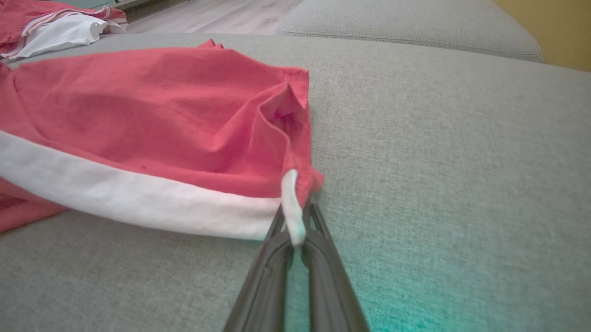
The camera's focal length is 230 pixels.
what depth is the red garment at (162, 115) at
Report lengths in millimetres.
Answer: Its depth is about 117 millimetres.
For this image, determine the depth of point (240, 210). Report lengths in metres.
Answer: The depth is 0.103 metres.
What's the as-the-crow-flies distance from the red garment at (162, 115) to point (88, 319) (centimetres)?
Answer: roughly 9.9 centimetres
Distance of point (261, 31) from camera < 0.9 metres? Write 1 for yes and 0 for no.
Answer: 0
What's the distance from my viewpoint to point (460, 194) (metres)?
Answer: That's 0.118 metres.
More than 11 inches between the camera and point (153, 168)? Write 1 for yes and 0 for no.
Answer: 0
